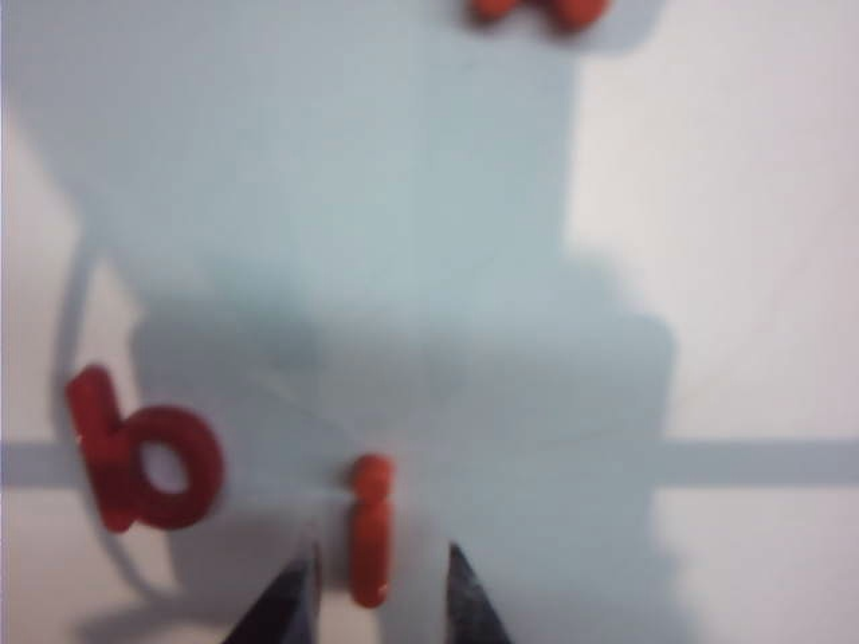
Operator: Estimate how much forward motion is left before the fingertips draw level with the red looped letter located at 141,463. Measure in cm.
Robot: 2 cm
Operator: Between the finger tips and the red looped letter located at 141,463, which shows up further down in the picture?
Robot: the finger tips
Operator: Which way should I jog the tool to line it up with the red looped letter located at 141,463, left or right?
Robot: left
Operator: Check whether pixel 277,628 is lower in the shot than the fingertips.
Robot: yes
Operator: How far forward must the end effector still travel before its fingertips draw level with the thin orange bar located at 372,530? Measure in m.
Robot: 0.02 m
